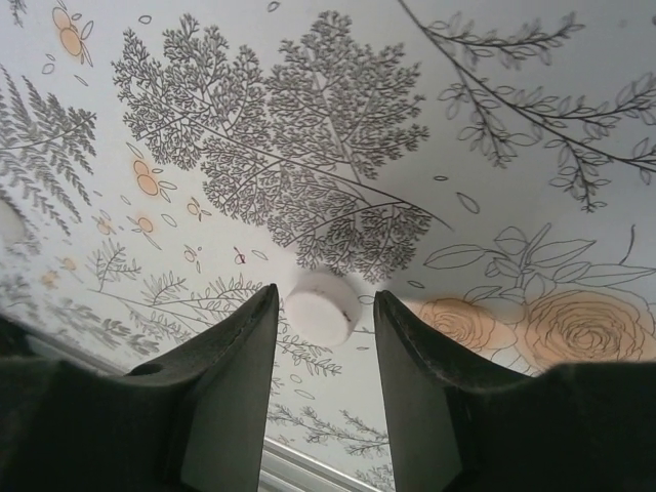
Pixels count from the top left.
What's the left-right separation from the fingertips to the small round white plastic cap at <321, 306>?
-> 0.2 cm left.
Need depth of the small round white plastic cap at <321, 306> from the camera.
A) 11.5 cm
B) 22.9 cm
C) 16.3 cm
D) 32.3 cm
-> C)
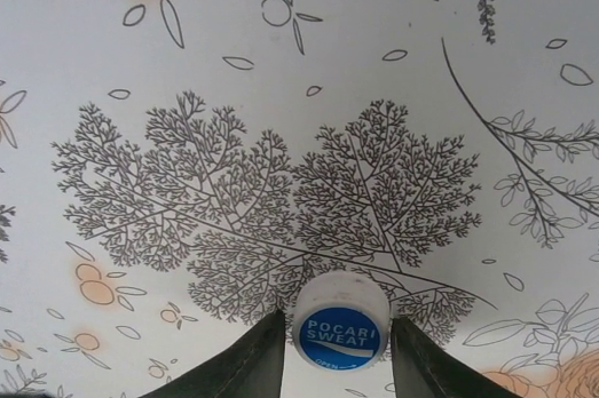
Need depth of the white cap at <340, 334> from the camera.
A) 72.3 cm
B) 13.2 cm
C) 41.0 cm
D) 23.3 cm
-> B)
